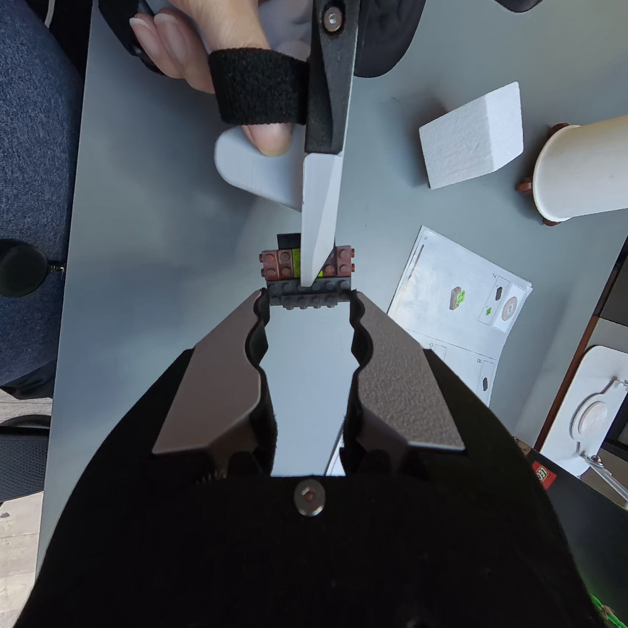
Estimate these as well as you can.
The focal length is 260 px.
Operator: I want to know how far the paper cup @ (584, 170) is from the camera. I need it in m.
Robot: Approximately 0.22 m.
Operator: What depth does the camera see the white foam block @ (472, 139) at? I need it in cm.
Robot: Roughly 19 cm from the viewpoint.
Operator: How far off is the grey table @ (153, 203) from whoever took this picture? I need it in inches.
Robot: Roughly 7 in.
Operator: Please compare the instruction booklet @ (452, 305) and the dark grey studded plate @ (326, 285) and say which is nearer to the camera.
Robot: Pretty sure it's the dark grey studded plate.
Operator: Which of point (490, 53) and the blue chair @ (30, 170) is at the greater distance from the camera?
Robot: Point (490, 53) is the farther one.
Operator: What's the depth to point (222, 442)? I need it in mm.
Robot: Somewhere near 64 mm.
